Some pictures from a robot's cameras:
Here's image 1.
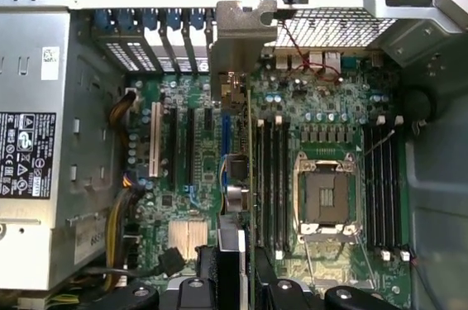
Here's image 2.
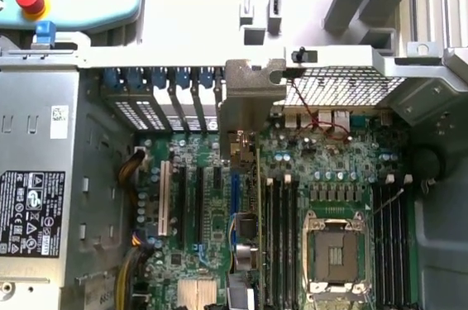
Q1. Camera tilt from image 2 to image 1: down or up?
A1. down

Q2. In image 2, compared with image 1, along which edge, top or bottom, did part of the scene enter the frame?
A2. top

